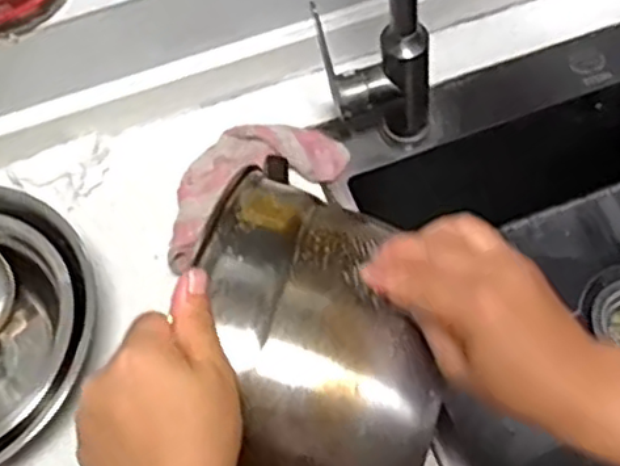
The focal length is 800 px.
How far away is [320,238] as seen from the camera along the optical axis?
1.502ft

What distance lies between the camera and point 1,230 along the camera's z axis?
2.149 ft

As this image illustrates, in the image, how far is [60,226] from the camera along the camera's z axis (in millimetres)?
657

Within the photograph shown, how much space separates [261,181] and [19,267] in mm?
268

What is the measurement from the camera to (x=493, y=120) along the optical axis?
2.431 ft

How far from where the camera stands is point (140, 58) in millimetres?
774

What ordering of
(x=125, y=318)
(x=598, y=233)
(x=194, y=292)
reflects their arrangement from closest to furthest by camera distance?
(x=194, y=292) → (x=125, y=318) → (x=598, y=233)

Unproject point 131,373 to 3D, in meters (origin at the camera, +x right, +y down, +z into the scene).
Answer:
(-0.080, 0.064, 0.369)

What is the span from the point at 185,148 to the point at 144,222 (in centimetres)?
8.6

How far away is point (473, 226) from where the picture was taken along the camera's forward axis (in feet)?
1.38

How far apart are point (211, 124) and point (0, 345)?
0.900 ft

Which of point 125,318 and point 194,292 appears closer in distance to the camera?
point 194,292

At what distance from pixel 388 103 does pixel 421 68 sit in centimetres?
4.5

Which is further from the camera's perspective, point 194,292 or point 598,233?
point 598,233

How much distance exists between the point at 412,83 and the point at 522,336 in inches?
14.03

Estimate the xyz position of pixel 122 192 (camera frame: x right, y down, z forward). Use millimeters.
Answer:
(-170, -37, 750)

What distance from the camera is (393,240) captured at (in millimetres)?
444

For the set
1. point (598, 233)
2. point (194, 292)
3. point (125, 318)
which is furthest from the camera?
point (598, 233)

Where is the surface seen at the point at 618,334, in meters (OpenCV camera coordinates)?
(0.351, 0.115, 0.879)

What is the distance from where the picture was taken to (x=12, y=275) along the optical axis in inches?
27.08

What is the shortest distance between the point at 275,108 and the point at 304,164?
9.1 cm

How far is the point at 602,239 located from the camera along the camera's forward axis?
907 mm
